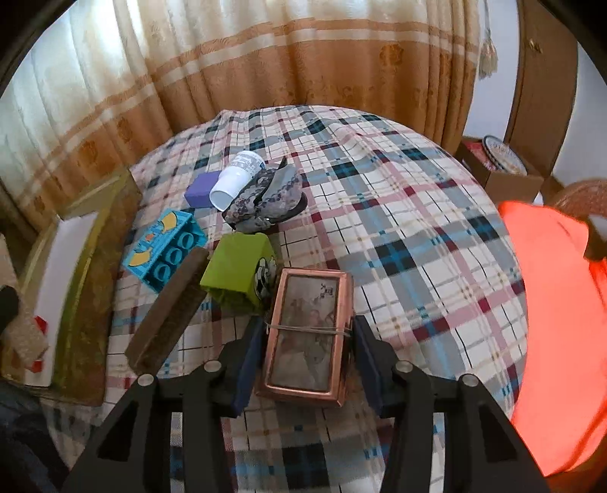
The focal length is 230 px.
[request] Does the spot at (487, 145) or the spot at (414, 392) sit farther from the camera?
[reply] Comparing the spot at (414, 392) and the spot at (487, 145), the more distant object is the spot at (487, 145).
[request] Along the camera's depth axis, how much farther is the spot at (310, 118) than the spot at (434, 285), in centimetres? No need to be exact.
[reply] The depth of the spot at (310, 118) minus the depth of the spot at (434, 285) comes out to 16 cm.
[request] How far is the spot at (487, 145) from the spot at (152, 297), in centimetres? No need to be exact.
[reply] The real-world distance between the spot at (487, 145) and the spot at (152, 297) is approximately 107 cm.
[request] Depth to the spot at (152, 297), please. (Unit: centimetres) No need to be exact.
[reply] The image puts the spot at (152, 297) at a depth of 16 cm.
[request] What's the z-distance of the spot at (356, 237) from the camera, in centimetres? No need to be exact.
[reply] By my estimate, the spot at (356, 237) is 16 cm from the camera.
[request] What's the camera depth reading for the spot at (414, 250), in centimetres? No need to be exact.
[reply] The z-distance from the camera to the spot at (414, 250) is 14 cm.
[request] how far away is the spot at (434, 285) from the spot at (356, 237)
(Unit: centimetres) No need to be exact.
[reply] The real-world distance between the spot at (356, 237) and the spot at (434, 285) is approximately 6 cm.
